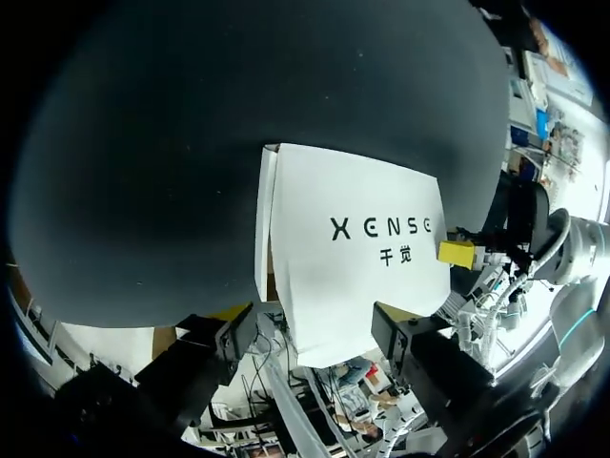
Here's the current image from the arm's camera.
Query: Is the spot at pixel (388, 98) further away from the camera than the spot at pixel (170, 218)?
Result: yep
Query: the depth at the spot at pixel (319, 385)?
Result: From where the picture was taken, the spot at pixel (319, 385) is about 38.8 inches away.
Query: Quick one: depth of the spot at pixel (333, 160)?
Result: In camera coordinates, the spot at pixel (333, 160) has a depth of 5.4 inches.
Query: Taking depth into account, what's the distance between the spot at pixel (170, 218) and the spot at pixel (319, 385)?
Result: The estimated distance from the spot at pixel (319, 385) to the spot at pixel (170, 218) is 50.0 inches.
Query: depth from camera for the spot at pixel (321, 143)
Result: The estimated depth of the spot at pixel (321, 143) from the camera is 6.9 inches.
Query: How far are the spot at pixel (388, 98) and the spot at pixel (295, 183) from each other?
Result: The Euclidean distance from the spot at pixel (388, 98) to the spot at pixel (295, 183) measures 6.2 inches.
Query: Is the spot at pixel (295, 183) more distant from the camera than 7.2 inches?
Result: nope
